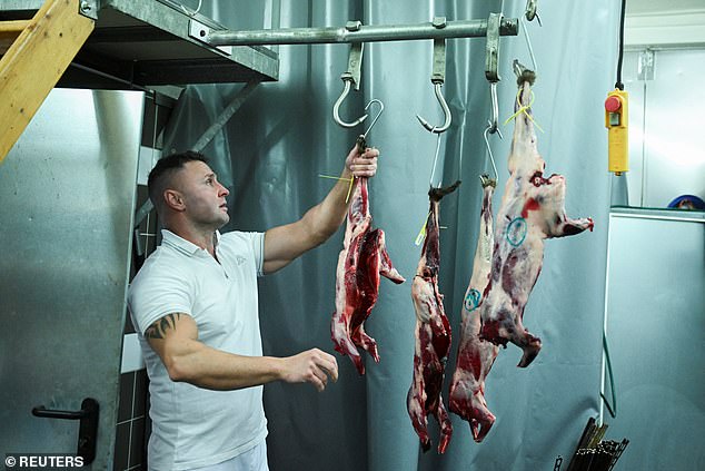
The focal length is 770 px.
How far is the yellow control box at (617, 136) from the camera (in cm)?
230.7
